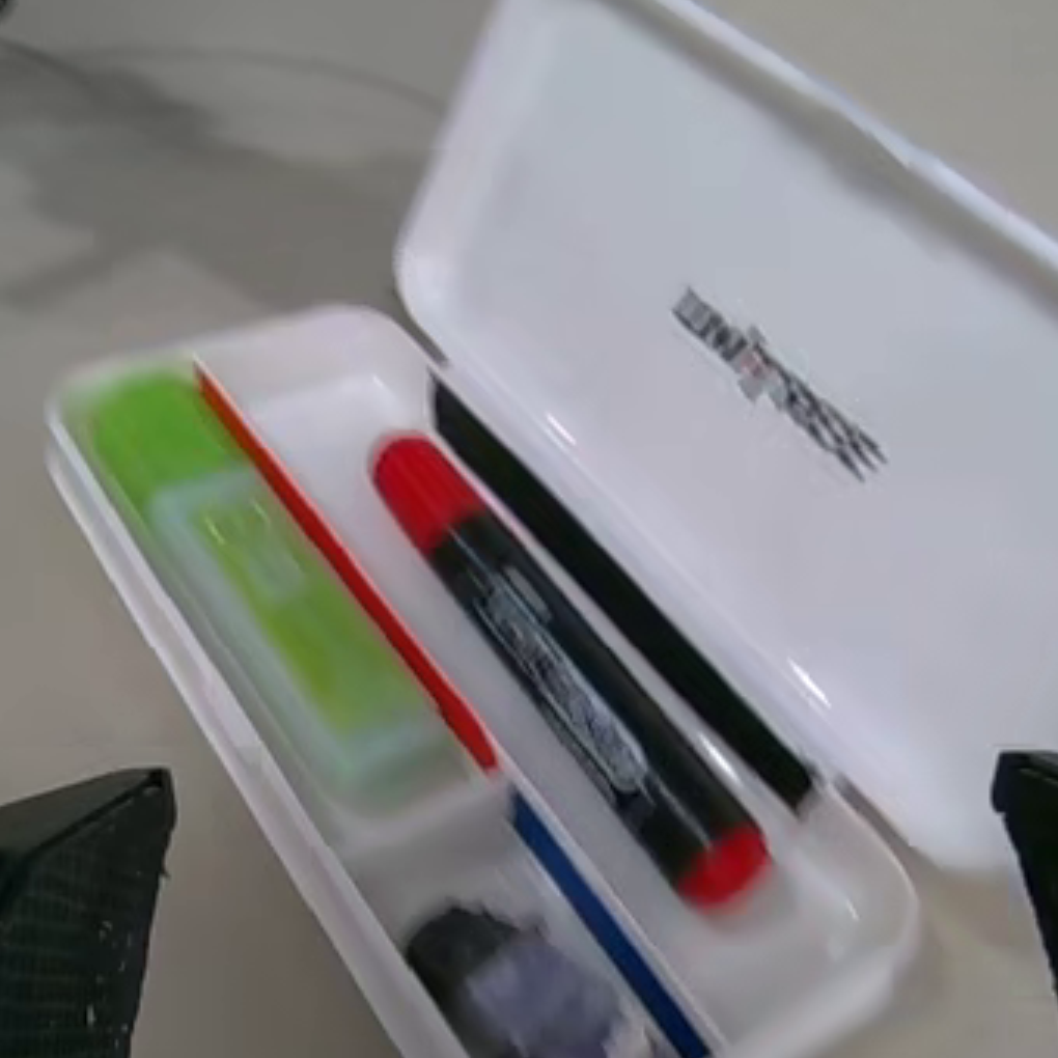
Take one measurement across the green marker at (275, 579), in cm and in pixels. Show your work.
Physical size ≈ 2.6 cm
Edges: (212, 627), (316, 549)
Size in pixels = √((316 − 212)² + (627 − 549)²) = 130 px
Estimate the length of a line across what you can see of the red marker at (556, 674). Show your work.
Physical size ≈ 1.6 cm
Edges: (530, 695), (599, 641)
Size in pixels = √((599 − 530)² + (695 − 641)²) = 88 px
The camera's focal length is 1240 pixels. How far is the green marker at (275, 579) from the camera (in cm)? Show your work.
Depth = focal length × physical size / size in pixels = 1240 × 2.6 / 130 = 24.8 cm
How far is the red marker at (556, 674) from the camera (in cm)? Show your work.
Depth = focal length × physical size / size in pixels = 1240 × 1.6 / 88 = 22.5 cm
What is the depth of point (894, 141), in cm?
21.0
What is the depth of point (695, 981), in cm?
20.6
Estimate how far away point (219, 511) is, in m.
0.246
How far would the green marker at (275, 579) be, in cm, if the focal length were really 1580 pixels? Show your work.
Depth = focal length × physical size / size in pixels = 1580 × 2.6 / 130 = 31.6 cm
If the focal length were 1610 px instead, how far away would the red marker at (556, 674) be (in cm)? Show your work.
Depth = focal length × physical size / size in pixels = 1610 × 1.6 / 88 = 29.3 cm
